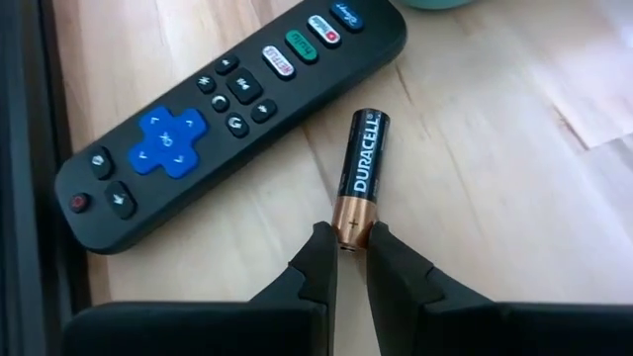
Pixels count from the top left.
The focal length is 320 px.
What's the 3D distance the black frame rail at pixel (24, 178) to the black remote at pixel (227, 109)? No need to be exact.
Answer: 7 centimeters
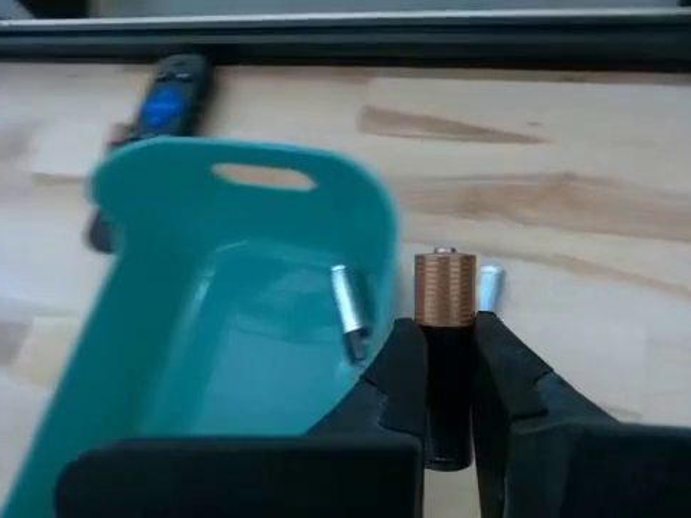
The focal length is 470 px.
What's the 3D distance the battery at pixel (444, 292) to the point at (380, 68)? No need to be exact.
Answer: 22 centimeters
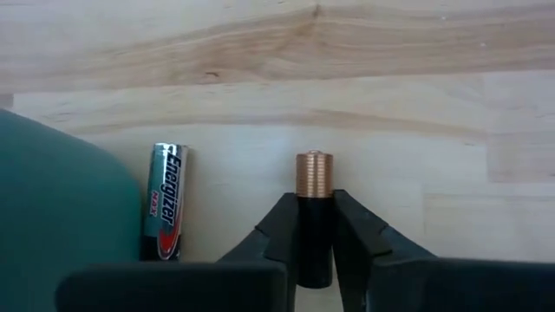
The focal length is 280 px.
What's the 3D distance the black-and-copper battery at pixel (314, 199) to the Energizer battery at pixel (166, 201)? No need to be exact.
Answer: 6 centimeters
